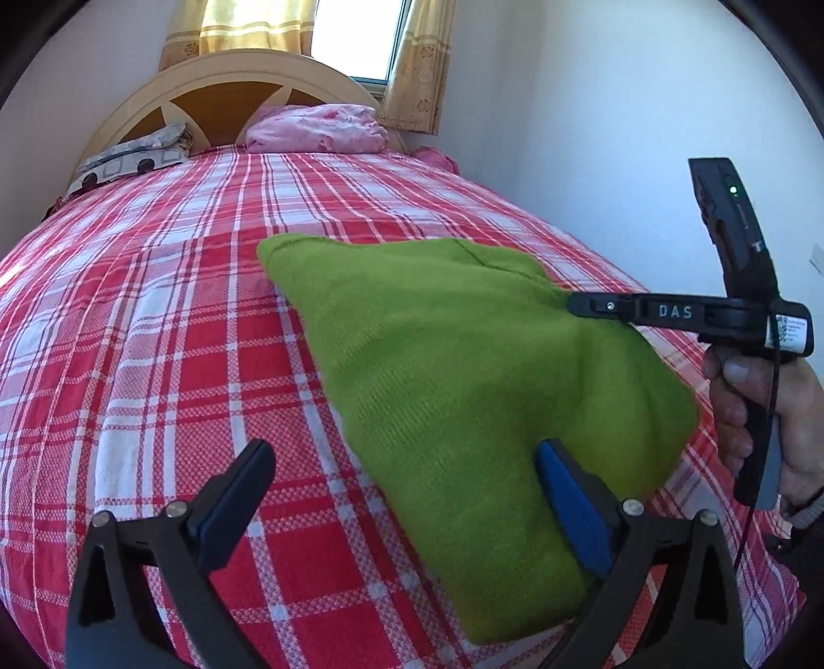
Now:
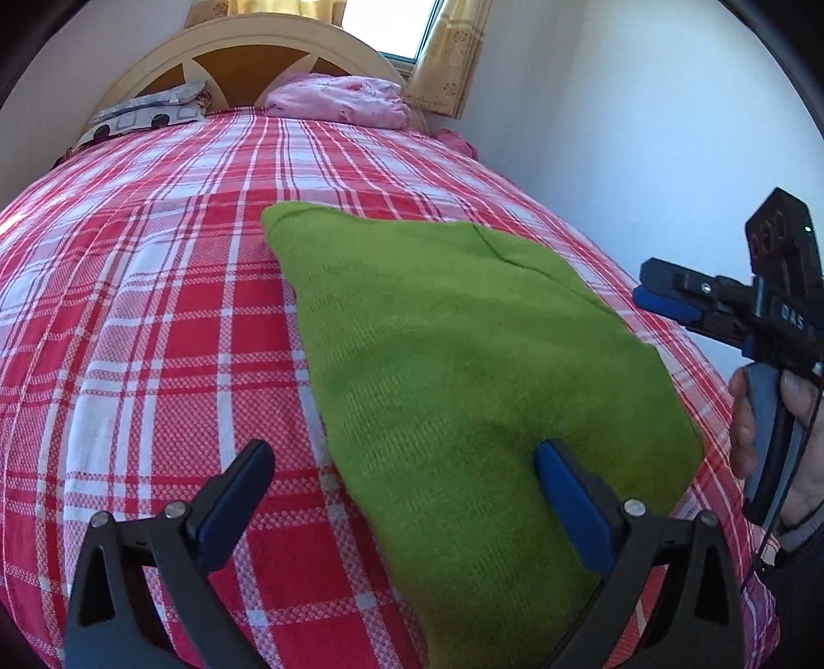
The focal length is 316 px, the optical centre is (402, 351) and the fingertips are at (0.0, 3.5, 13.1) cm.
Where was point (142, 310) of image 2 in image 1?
[153, 350]
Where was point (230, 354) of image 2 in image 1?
[239, 383]
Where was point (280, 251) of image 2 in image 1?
[279, 282]
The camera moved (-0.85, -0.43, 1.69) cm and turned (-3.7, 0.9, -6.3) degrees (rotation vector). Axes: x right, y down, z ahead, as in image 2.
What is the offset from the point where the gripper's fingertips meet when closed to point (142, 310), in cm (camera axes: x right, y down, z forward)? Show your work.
Match in image 1: (153, 350)
Lens distortion: too large to triangulate
Depth by eye ≈ 15.2 cm
Right of the camera ≈ -16.9 cm
Down from the camera ≈ -2.7 cm
From the fingertips = (right, down, depth) − fingertips = (-16.9, -2.7, 15.2) − (0.0, 3.5, 13.1) = (-16.9, -6.2, 2.1) cm
Is that point where the fingertips would close? no
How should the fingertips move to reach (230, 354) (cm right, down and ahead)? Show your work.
Match in image 1: (239, 383)
Lens distortion: too large to triangulate
Depth by eye ≈ 14.9 cm
Right of the camera ≈ -9.1 cm
Down from the camera ≈ 0.2 cm
From the fingertips = (right, down, depth) − fingertips = (-9.1, 0.2, 14.9) − (0.0, 3.5, 13.1) = (-9.1, -3.3, 1.8) cm
Is that point where the fingertips would close? no
